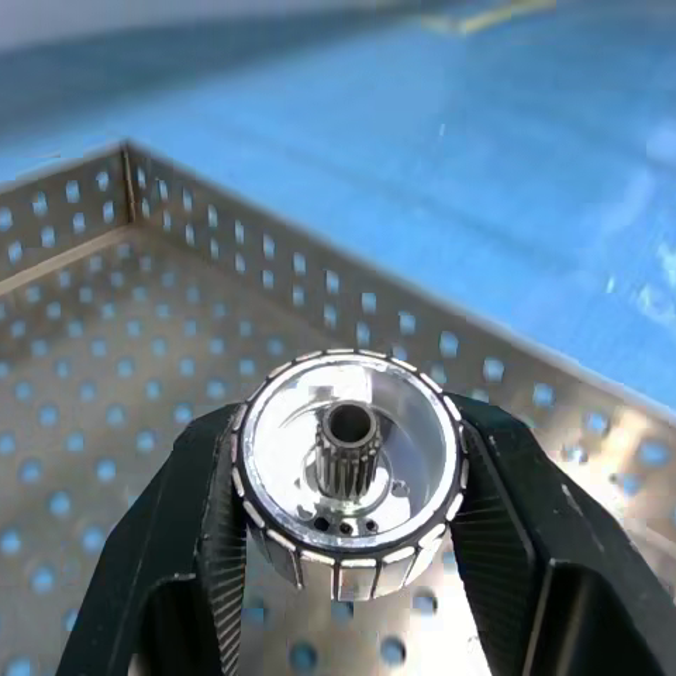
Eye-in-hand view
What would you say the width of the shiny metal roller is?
0.035 m
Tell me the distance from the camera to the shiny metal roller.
0.084 m
